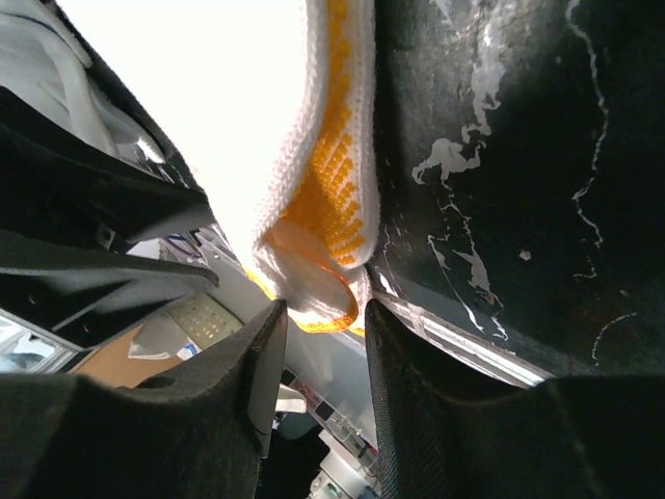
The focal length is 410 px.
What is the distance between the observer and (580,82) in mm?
61

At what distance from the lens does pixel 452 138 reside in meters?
0.087

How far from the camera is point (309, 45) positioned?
0.076 meters

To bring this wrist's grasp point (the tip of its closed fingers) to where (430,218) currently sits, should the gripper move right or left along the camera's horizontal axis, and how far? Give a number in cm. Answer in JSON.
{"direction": "right", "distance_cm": 3.0}

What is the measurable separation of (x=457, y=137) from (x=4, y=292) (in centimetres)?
19.6

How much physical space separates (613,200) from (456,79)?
35 millimetres

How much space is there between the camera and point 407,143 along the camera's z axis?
0.098 meters

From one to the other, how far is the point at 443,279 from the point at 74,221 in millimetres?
203

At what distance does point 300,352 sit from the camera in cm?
51.5

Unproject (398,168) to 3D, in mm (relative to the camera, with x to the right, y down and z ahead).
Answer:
(17, -23, 108)

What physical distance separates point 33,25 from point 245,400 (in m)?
0.260

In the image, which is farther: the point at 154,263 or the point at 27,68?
the point at 27,68

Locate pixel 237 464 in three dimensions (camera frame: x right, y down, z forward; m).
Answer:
(-0.016, 0.034, 0.066)

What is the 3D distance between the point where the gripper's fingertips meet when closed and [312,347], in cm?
28.3

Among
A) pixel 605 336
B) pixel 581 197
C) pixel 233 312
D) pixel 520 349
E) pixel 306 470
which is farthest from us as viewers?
pixel 306 470

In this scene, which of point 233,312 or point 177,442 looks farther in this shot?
point 233,312

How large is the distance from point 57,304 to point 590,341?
21.7 centimetres

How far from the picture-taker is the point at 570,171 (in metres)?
0.073

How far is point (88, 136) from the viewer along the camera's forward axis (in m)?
0.245

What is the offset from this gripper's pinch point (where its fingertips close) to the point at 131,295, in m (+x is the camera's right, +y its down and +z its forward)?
(-0.096, 0.001, 0.048)

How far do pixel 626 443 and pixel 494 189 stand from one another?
6.7 cm

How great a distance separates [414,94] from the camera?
3.38 inches

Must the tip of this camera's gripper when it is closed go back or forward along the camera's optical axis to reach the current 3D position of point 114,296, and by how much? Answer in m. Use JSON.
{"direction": "forward", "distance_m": 0.046}

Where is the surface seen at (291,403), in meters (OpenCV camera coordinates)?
(-0.072, 0.258, 0.701)

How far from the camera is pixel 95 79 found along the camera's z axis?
0.833ft

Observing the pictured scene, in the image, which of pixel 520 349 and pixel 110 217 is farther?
pixel 110 217

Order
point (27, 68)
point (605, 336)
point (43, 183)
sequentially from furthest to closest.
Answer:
point (27, 68)
point (43, 183)
point (605, 336)
